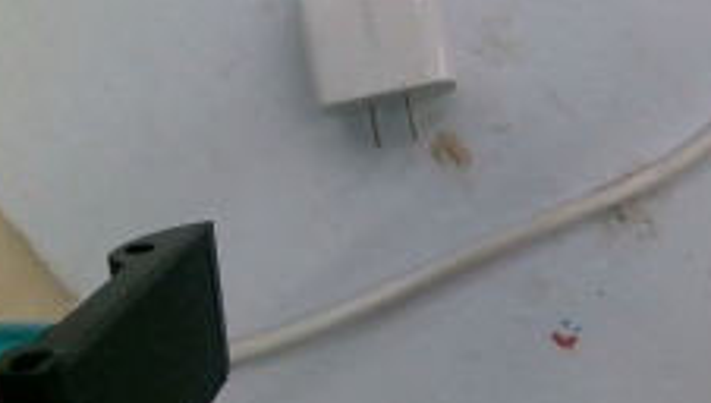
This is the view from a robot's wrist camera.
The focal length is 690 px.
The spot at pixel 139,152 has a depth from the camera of 267mm.
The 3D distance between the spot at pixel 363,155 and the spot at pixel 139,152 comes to 84mm.
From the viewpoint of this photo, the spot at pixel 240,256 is 260mm away.
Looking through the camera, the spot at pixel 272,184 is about 258mm away.
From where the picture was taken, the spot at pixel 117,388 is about 78mm away.
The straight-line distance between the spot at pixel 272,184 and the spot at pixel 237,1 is 68mm.
